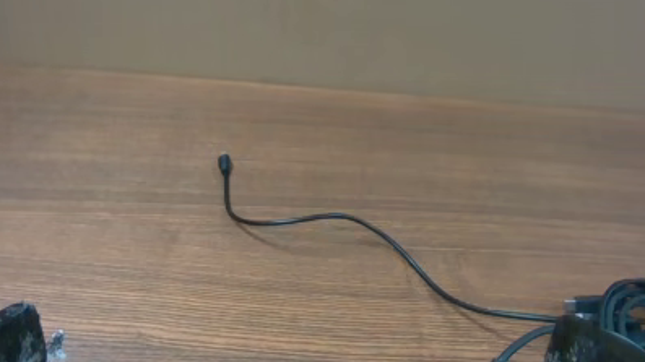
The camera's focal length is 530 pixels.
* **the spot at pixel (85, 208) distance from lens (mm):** 389
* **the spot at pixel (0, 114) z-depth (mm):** 496
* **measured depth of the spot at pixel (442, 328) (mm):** 328
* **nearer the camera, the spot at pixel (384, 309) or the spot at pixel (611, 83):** spot at pixel (384, 309)
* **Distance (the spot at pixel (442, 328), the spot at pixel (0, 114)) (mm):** 448
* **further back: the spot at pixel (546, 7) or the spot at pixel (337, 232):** spot at pixel (546, 7)
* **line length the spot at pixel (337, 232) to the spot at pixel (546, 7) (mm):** 371
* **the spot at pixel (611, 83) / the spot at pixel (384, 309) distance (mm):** 457
